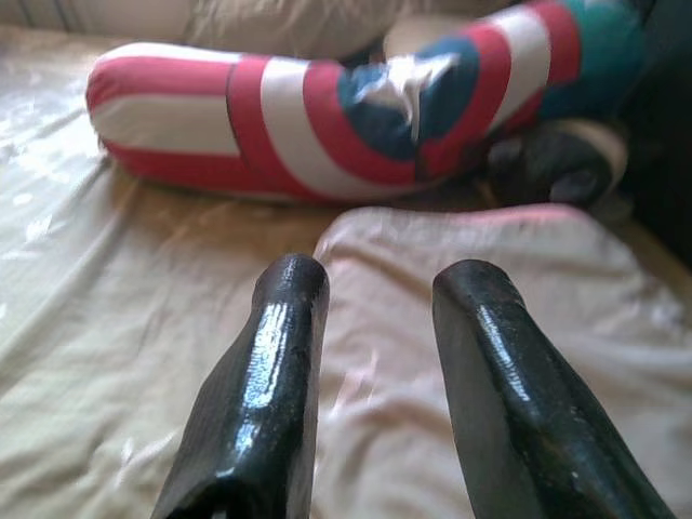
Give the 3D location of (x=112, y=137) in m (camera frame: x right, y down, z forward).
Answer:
(-0.353, -0.180, 0.624)

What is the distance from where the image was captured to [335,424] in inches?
13.21

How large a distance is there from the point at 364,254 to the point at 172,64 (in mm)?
401

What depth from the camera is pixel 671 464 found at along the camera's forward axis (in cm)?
30.3

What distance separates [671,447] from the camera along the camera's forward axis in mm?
311

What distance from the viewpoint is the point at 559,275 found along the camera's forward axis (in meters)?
0.46

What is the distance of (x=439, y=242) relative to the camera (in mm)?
509

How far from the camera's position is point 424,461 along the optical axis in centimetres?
30.4

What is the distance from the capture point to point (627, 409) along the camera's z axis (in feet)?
1.10

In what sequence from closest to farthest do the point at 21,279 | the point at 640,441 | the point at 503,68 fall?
1. the point at 640,441
2. the point at 21,279
3. the point at 503,68

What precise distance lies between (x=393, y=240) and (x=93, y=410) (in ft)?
1.16

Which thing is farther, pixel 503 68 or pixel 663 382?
pixel 503 68

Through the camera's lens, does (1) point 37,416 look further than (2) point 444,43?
No

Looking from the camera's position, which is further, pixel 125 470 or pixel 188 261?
pixel 188 261

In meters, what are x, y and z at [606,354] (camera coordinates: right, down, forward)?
(0.218, 0.081, 0.377)

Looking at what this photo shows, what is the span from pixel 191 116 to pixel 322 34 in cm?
61.6

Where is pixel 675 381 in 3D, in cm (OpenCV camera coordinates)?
(26.0, 9.7, 35.3)

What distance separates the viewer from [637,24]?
0.63m

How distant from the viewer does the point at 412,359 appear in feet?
1.24

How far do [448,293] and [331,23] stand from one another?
1.12m

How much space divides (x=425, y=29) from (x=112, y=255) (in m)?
0.79

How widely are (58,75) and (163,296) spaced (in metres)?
0.76

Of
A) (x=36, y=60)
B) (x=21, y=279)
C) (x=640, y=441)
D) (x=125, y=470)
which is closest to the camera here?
(x=640, y=441)
